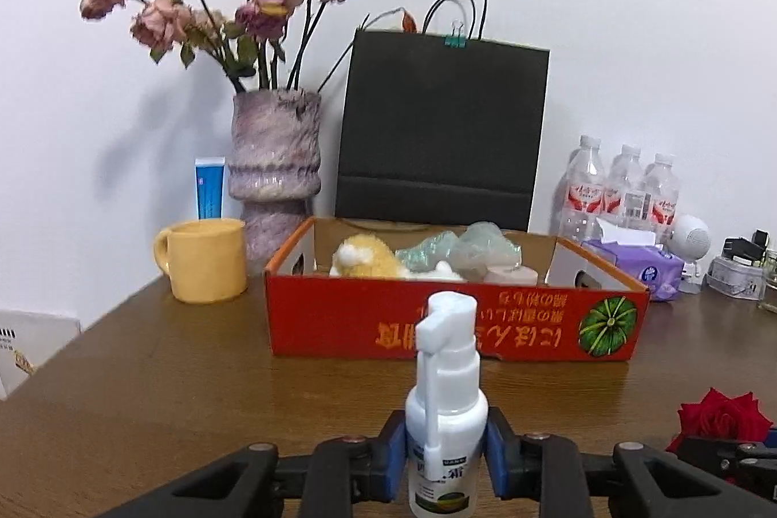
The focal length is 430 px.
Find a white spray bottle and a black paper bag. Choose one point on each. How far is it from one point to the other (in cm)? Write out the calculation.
White spray bottle: at (447, 415), depth ≈ 12.3 cm
Black paper bag: at (442, 129), depth ≈ 50.1 cm
Difference across the image ≈ 26.1 cm
Depth difference = 50.1 - 12.3 = 37.8 cm
Total distance = √(difference across the image² + depth difference²) = √(26.1² + 37.8²) = 45.9 cm
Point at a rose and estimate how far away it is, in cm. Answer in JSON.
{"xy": [722, 415], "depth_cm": 19.2}
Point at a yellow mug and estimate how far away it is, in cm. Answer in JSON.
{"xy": [204, 260], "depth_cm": 39.6}
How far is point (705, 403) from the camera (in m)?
0.21
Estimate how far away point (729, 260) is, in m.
0.71
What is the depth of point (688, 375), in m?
0.37
